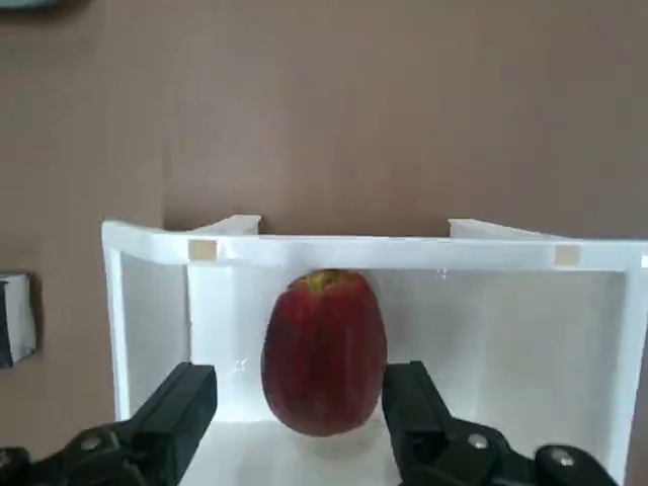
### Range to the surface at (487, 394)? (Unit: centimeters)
26.0 cm

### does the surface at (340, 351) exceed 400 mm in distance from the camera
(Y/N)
N

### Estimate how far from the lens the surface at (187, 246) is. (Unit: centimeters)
13.7 cm

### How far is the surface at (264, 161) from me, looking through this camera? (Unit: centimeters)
24.1 cm

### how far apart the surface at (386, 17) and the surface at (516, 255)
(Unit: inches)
6.7 in

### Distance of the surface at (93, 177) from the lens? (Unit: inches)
9.4 in

